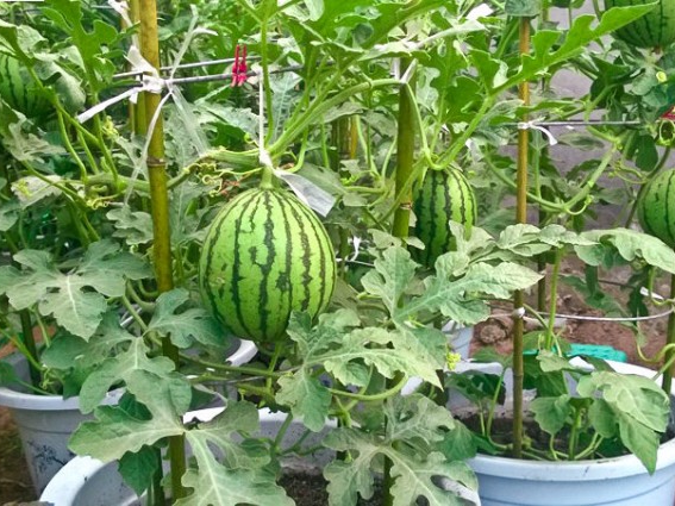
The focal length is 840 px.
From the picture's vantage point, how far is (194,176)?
5.19 ft

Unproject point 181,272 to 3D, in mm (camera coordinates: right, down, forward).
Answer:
(-254, 31, 1374)

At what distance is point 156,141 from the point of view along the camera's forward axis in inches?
48.3

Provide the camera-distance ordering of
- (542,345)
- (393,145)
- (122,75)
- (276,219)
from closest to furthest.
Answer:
(276,219)
(122,75)
(393,145)
(542,345)

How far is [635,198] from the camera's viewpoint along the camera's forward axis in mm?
2307

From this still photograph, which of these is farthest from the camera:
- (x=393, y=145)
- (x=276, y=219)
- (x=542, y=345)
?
(x=542, y=345)

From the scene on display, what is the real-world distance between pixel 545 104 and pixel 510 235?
229 millimetres

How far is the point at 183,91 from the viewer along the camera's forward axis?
2.38 meters

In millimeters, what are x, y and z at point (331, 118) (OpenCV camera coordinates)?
(-10, -233, 1456)

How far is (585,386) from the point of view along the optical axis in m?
1.69

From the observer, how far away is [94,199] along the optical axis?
1.44 metres

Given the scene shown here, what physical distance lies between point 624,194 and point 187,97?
1.28 metres

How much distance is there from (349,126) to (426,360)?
115 centimetres

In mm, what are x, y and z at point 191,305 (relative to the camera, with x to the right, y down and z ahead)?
(-233, 83, 1342)

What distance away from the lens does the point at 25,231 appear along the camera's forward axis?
2.33 meters

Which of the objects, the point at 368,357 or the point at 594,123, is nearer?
the point at 368,357

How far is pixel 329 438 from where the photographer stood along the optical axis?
1379 millimetres

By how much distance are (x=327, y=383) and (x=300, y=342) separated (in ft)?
4.85

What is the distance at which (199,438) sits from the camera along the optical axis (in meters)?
1.18

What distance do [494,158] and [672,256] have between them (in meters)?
0.78

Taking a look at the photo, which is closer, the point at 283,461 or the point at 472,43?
the point at 472,43

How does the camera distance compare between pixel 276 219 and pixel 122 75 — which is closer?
pixel 276 219

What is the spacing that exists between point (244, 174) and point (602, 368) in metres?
1.02
